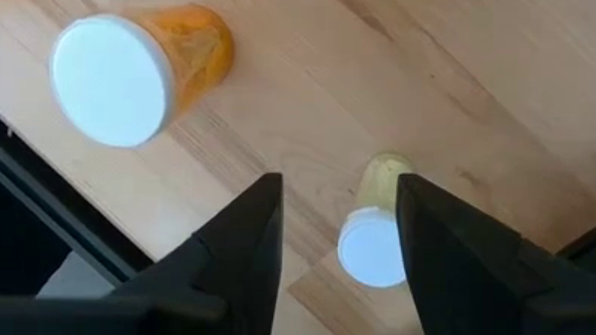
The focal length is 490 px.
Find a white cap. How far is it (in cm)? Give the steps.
Pixel: (113, 84)
Edge pixels: (64, 31), (161, 128)
Span in the image = √((161 - 64)² + (128 - 31)²) = 137 px
True span ≈ 4.3 cm
Depth = focal length × true span / span in the image = 490 × 4.3 / 137 = 15.4 cm
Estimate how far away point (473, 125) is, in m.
0.200
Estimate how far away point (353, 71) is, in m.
0.205
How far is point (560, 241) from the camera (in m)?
0.207
